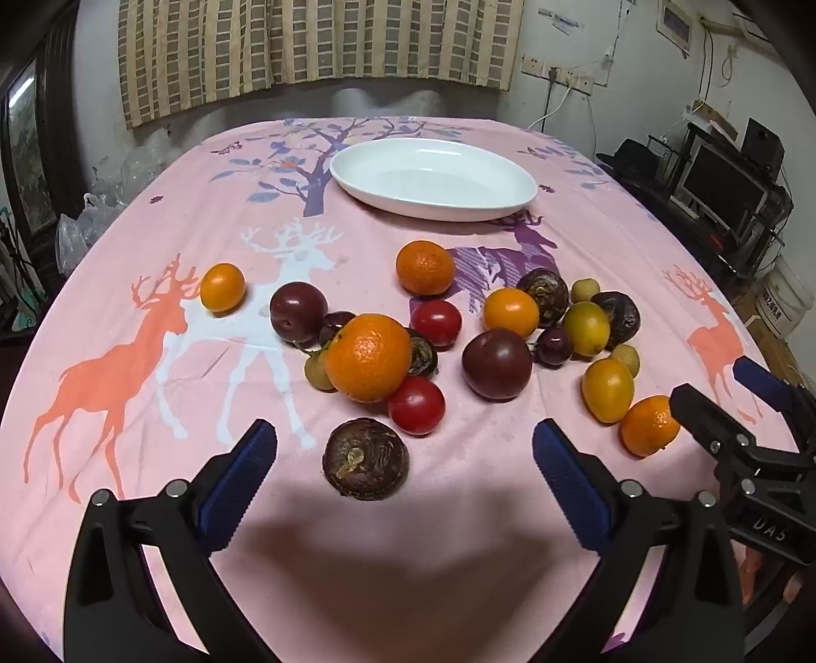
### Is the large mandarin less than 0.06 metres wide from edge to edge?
Yes

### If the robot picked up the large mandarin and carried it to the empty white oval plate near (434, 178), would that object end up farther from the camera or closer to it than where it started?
Farther

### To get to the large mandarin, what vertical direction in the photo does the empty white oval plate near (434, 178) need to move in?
Down

